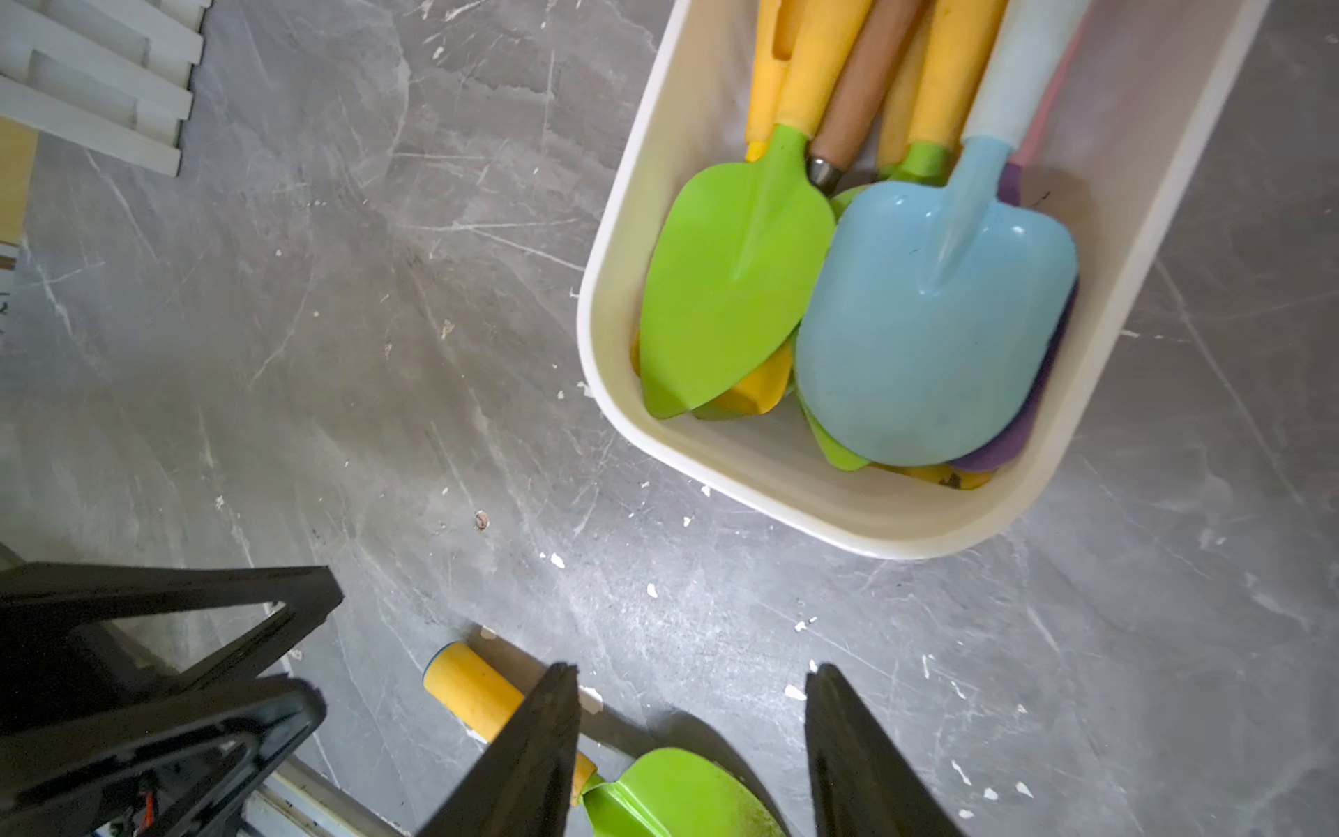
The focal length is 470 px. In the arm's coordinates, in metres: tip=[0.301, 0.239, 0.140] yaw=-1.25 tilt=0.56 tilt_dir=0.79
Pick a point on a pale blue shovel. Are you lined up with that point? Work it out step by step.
Pale blue shovel: at (941, 291)
Spot straight below the gripper: (761, 542)
Gap right in the image ≈ 0.067 m
Gap up in the image ≈ 0.094 m
Image right, in the arm's axes = (cos(yaw), sin(yaw)) = (cos(-1.25), sin(-1.25)) = (0.315, -0.949)
Image up, in the arm's axes = (-sin(yaw), cos(yaw)) = (0.949, 0.315)
Move = gap right × image right + gap up × image up = 0.067 × (0.315, -0.949) + 0.094 × (0.949, 0.315) = (0.110, -0.034) m
New position = tip + move = (0.301, 0.239) + (0.110, -0.034) = (0.411, 0.205) m
Distance to move = √(0.110² + (-0.034)²) = 0.115 m
Lined up (within 0.02 m)? 0.115 ≥ 0.02, so no
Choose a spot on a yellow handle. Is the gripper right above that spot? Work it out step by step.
Yellow handle: at (811, 82)
Spot straight below the gripper: (761, 542)
Gap right in the image ≈ 0.024 m
Gap up in the image ≈ 0.165 m
Image right, in the arm's axes = (cos(yaw), sin(yaw)) = (cos(-1.25), sin(-1.25)) = (0.315, -0.949)
Image up, in the arm's axes = (-sin(yaw), cos(yaw)) = (0.949, 0.315)
Move = gap right × image right + gap up × image up = 0.024 × (0.315, -0.949) + 0.165 × (0.949, 0.315) = (0.164, 0.029) m
New position = tip + move = (0.301, 0.239) + (0.164, 0.029) = (0.465, 0.268) m
Distance to move = √(0.164² + 0.029²) = 0.167 m
Lined up (within 0.02 m)? 0.167 ≥ 0.02, so no
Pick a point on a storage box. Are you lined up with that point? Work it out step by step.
Storage box: at (1164, 50)
Spot straight below the gripper: (761, 542)
Gap right in the image ≈ 0.138 m
Gap up in the image ≈ 0.169 m
Image right, in the arm's axes = (cos(yaw), sin(yaw)) = (cos(-1.25), sin(-1.25)) = (0.315, -0.949)
Image up, in the arm's axes = (-sin(yaw), cos(yaw)) = (0.949, 0.315)
Move = gap right × image right + gap up × image up = 0.138 × (0.315, -0.949) + 0.169 × (0.949, 0.315) = (0.204, -0.078) m
New position = tip + move = (0.301, 0.239) + (0.204, -0.078) = (0.505, 0.161) m
Distance to move = √(0.204² + (-0.078)²) = 0.218 m
Lined up (within 0.02 m)? 0.218 ≥ 0.02, so no
